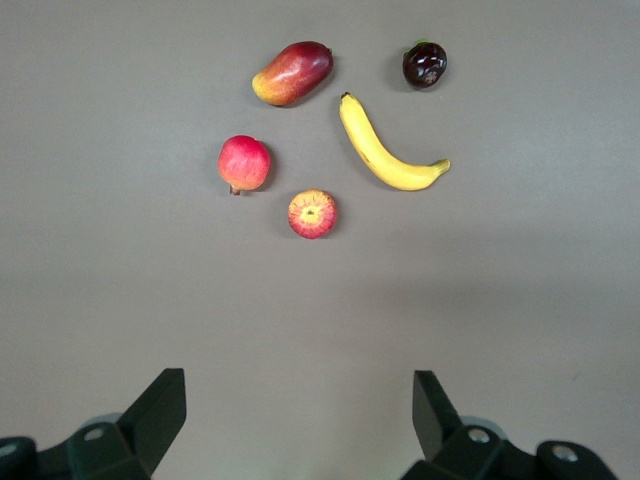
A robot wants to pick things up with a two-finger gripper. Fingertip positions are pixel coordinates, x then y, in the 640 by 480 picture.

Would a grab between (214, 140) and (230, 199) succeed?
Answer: No

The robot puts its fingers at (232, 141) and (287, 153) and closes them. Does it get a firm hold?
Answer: No

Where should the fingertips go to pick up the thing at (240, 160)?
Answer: [[226, 189], [267, 146]]

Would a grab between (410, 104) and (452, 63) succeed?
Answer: No

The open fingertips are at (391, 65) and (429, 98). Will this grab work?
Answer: No

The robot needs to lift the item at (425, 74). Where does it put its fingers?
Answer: [[398, 51], [444, 82]]

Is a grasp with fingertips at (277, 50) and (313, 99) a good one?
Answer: Yes

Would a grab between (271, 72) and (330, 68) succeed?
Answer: No

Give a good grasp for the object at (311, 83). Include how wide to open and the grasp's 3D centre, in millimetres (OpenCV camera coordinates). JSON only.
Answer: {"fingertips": [[276, 51], [313, 99]], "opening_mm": 87, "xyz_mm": [-42, -249, 570]}

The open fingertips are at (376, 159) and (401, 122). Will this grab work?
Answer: No

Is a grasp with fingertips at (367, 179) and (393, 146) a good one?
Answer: Yes

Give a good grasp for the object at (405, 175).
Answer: [[366, 178], [389, 142]]

